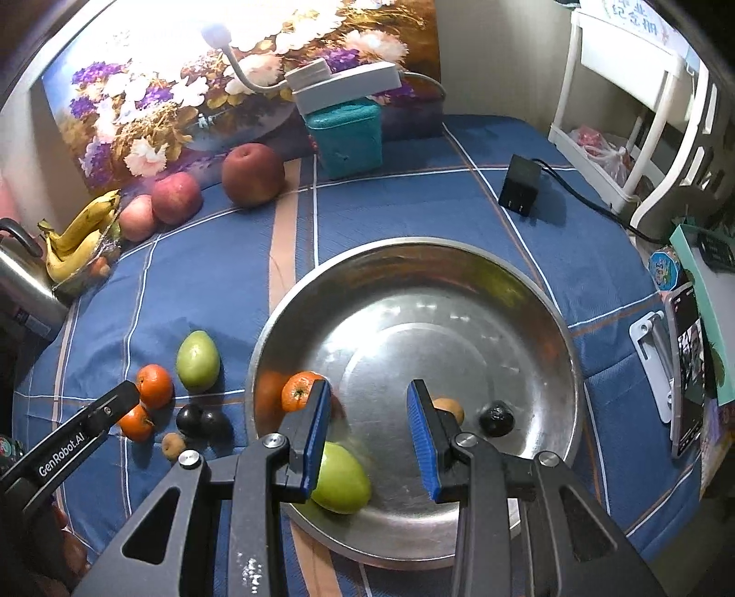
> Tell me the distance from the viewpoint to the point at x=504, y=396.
185 millimeters.
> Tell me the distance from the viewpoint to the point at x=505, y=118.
367 millimeters.
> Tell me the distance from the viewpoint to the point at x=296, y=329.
207 millimeters.
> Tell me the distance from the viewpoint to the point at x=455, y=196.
276 millimeters.
